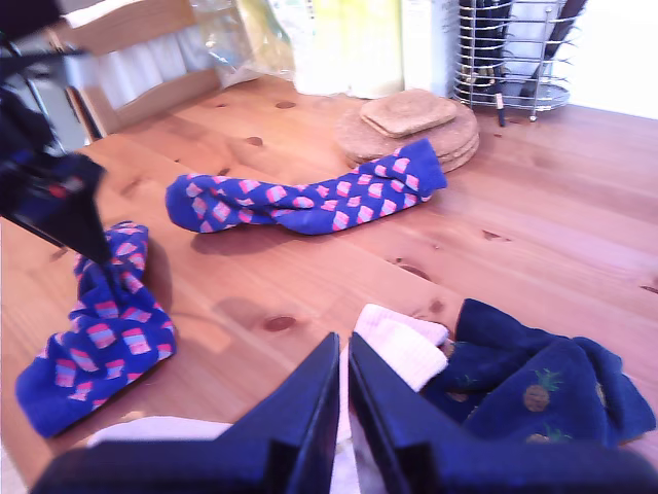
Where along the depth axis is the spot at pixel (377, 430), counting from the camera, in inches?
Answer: about 3.4 inches
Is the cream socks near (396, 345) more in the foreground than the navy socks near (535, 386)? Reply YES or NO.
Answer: NO
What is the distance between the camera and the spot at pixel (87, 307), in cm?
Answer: about 37.3 centimeters
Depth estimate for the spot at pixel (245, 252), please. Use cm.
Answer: about 48.2 centimeters
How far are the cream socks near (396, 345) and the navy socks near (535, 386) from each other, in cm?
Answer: about 9.1 centimeters
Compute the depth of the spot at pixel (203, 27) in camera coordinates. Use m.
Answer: about 0.826 meters
